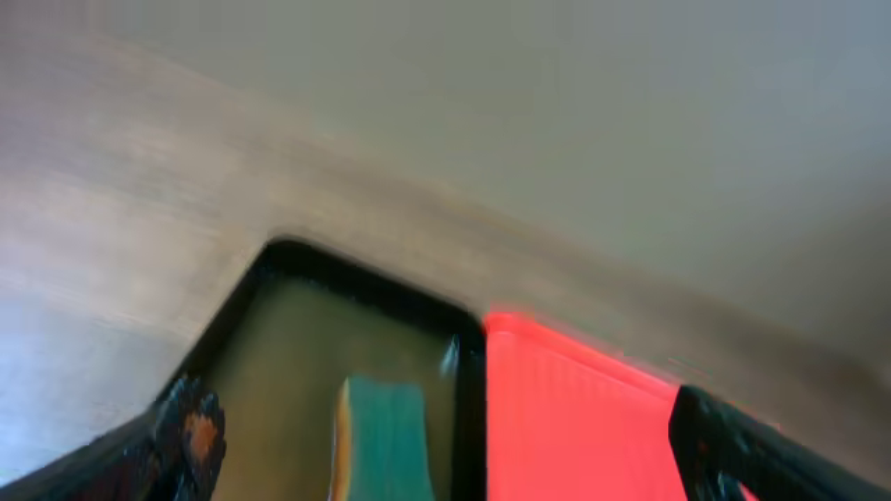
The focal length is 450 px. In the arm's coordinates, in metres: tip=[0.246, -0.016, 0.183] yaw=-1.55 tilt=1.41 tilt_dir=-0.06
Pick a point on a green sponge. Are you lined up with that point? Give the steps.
Green sponge: at (382, 473)
Where the gripper would land, going straight down: below the picture
Error right in the picture: about 0.041 m
Error up in the picture: about 0.073 m
Picture right, in the arm's axes = (cos(yaw), sin(yaw)) = (cos(-1.55), sin(-1.55)) = (0.021, -1.000)
Picture up, in the arm's axes = (-sin(yaw), cos(yaw)) = (1.000, 0.021)
Move = error right * picture right + error up * picture up = 0.041 * (0.021, -1.000) + 0.073 * (1.000, 0.021) = (0.074, -0.039) m
New position = tip + move = (0.246, -0.016) + (0.074, -0.039) = (0.320, -0.055) m
Distance to move = sqrt(0.074^2 + (-0.039)^2) = 0.084 m
Lined up (within 0.02 m)? 0.084 >= 0.02, so no
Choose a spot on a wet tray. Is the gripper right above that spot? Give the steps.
Wet tray: at (320, 320)
Where the gripper would land, going straight down: below the picture
Error right in the picture: about -0.016 m
Error up in the picture: about 0.193 m
Picture right, in the arm's axes = (cos(yaw), sin(yaw)) = (cos(-1.55), sin(-1.55)) = (0.021, -1.000)
Picture up, in the arm's axes = (-sin(yaw), cos(yaw)) = (1.000, 0.021)
Move = error right * picture right + error up * picture up = -0.016 * (0.021, -1.000) + 0.193 * (1.000, 0.021) = (0.193, 0.020) m
New position = tip + move = (0.246, -0.016) + (0.193, 0.020) = (0.439, 0.004) m
Distance to move = sqrt(0.193^2 + 0.020^2) = 0.194 m
Lined up (within 0.02 m)? 0.194 >= 0.02, so no
